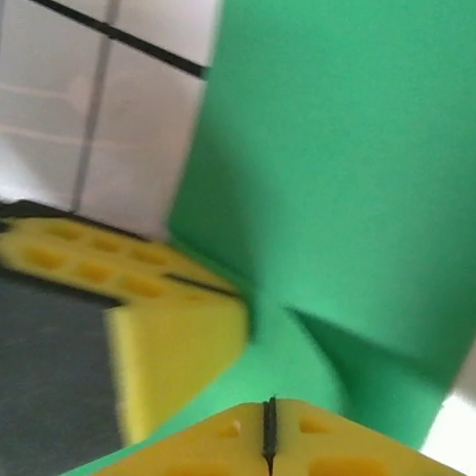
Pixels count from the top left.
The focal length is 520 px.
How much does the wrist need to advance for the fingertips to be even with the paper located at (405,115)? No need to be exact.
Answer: Approx. 4 centimeters.
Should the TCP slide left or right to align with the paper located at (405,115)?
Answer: Confirmed: right.
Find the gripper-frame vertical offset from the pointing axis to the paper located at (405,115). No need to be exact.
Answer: You'd move 5 centimeters up.
